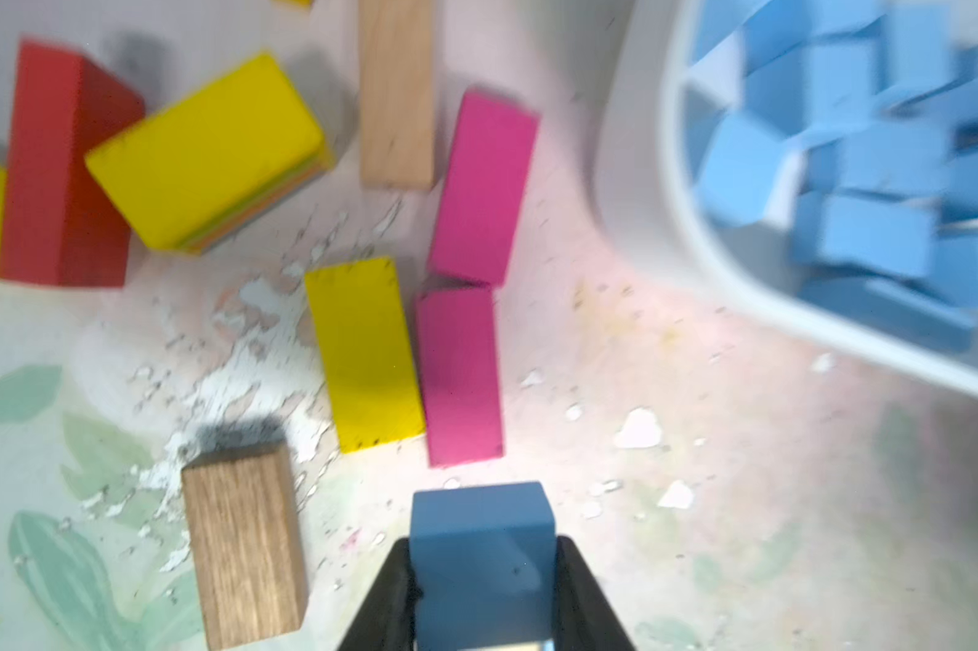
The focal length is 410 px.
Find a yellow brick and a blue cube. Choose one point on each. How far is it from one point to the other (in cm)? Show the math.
Yellow brick: pixel (355, 295), depth ≈ 14.2 cm
Blue cube: pixel (481, 531), depth ≈ 8.3 cm
Gap in the image plane ≈ 6.3 cm
Depth gap = 14.2 - 8.3 = 5.9 cm
Total distance = √(gap in the image plane² + depth gap²) = √(6.3² + 5.9²) = 8.6 cm
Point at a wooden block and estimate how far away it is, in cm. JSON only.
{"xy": [239, 485], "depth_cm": 13.7}
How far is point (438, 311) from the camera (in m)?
0.148
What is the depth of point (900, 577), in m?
0.218
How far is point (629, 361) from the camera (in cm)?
17.8
